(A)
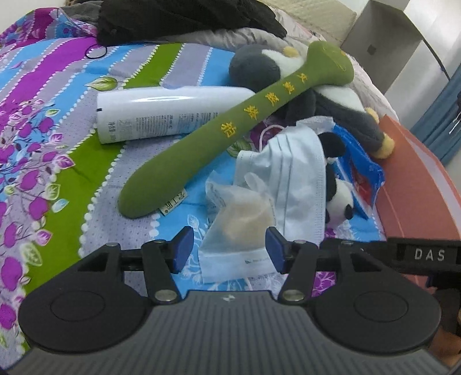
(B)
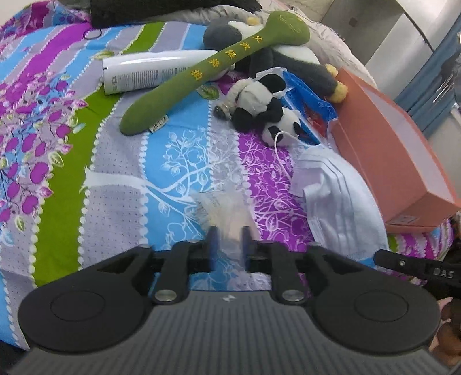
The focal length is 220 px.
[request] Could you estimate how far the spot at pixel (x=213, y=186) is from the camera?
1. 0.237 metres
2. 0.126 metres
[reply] 1
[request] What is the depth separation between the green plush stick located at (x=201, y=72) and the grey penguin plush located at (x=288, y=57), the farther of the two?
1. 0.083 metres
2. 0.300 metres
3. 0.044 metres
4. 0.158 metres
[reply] 1
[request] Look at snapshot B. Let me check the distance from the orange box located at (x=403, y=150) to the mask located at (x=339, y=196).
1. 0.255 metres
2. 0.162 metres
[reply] 2
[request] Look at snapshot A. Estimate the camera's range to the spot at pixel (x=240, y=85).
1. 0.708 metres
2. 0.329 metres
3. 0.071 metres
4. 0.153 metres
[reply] 2
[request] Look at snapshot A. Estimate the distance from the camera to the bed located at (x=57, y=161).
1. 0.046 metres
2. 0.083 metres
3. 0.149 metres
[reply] 3
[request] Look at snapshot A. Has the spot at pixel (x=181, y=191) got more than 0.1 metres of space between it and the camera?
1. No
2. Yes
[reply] 2
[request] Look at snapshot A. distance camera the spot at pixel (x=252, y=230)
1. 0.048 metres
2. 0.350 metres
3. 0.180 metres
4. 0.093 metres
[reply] 3
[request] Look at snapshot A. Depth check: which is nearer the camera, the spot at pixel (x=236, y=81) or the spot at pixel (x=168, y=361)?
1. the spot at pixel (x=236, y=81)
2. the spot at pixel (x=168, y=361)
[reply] 2
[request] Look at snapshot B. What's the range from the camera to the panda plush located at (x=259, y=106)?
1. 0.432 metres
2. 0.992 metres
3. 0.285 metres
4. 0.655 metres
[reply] 3
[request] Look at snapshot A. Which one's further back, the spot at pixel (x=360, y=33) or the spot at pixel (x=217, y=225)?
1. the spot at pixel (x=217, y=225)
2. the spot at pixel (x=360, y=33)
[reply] 2
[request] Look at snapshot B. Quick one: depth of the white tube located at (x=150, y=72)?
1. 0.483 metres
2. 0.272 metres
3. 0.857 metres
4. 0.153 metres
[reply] 2
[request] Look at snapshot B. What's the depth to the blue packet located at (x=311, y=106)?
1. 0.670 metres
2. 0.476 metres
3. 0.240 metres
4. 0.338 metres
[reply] 4
